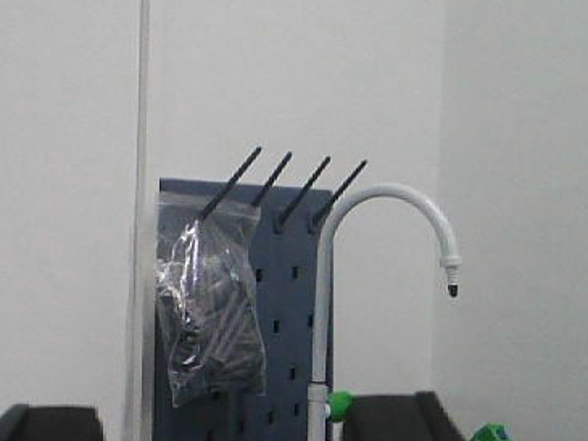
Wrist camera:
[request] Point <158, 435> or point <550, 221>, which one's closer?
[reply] point <158, 435>
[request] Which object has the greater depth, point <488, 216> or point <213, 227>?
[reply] point <488, 216>
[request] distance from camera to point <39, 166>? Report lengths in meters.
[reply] 0.856 m
